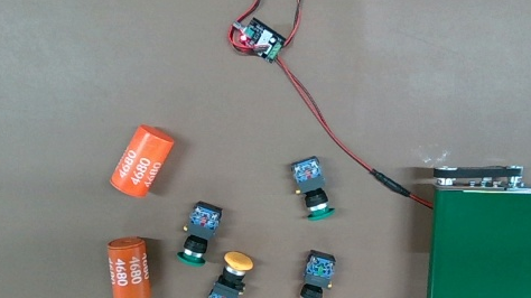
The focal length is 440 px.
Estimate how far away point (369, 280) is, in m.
0.600
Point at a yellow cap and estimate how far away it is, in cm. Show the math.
Pixel: (238, 261)
Edge pixels: (226, 253), (250, 269)
Span in the image = √((250 - 226)² + (269 - 253)²) = 29 px
Physical span ≈ 3.8 cm
Depth = focal length × physical span / span in the image = 440 × 3.8 / 29 = 57.7 cm
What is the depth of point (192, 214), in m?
0.549
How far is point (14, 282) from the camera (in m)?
0.579
